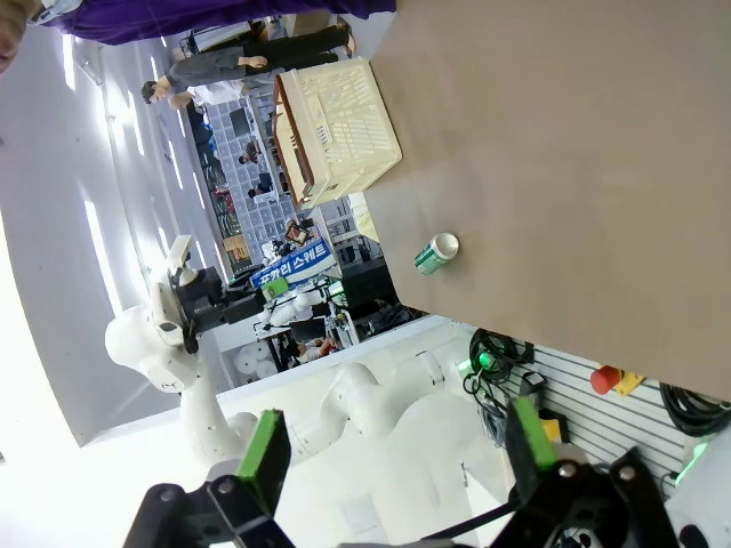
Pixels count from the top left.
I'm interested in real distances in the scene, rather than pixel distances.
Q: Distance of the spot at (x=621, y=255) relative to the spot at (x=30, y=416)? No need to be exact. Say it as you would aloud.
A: two hundred forty-nine centimetres
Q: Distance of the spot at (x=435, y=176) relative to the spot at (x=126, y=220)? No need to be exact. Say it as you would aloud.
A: three hundred eighty-four centimetres
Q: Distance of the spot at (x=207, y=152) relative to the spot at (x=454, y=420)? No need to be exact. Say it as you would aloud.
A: four hundred eighty-nine centimetres
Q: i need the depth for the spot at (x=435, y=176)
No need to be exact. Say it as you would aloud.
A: seventy-one centimetres
